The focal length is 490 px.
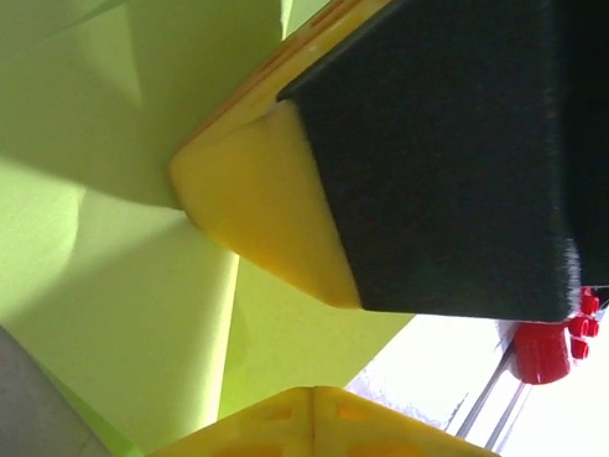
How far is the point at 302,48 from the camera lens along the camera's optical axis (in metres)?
0.079

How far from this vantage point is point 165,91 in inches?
3.50

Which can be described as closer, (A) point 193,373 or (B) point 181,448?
(B) point 181,448

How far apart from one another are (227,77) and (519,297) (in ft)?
0.222

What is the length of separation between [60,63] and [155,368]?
57mm

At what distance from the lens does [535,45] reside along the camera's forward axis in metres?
0.053

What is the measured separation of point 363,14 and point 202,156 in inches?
1.27

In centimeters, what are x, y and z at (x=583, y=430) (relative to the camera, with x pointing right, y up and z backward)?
(20.6, -14.9, -35.2)

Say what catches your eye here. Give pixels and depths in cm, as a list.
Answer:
- red clamp (539,351): 22.8 cm

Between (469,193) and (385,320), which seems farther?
(385,320)

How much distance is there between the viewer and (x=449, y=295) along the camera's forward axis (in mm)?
73

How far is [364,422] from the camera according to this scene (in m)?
0.075

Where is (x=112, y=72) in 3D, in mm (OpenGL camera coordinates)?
(-32, 26, -82)

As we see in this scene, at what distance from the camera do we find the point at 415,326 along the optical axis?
0.164m

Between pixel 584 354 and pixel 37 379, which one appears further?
pixel 584 354

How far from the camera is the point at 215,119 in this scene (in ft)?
0.281

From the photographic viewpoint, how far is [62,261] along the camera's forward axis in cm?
8.0

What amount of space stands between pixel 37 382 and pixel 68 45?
5.5cm
